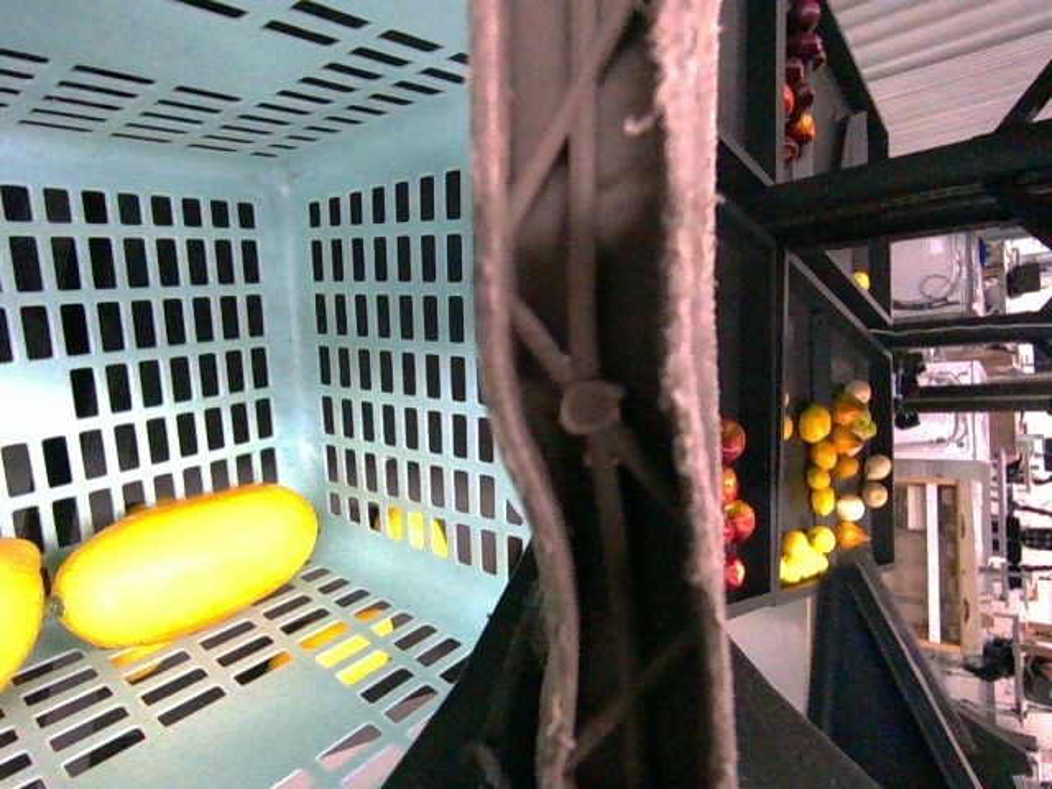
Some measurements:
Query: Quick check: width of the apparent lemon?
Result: Just about 5.8 cm.
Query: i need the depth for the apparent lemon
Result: The depth is 27.3 cm.
